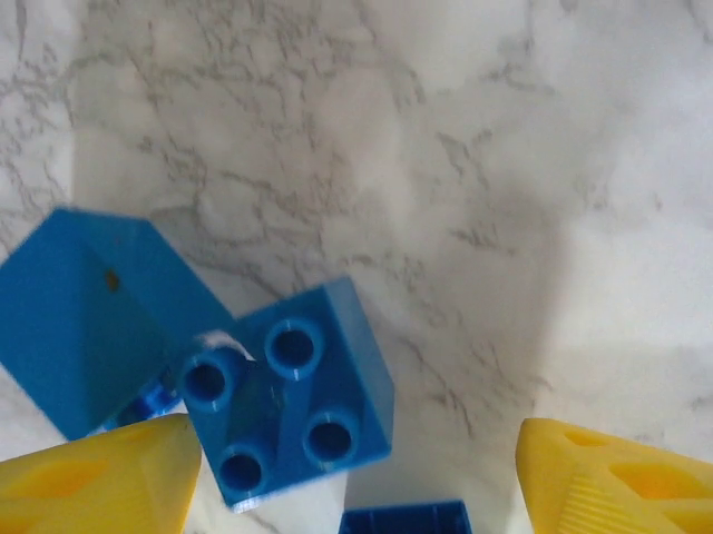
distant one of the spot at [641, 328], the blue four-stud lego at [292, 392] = The spot at [641, 328].
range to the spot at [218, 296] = 11.6 cm.
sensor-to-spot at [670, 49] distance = 10.3 cm.
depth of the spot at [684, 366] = 10.5 cm.
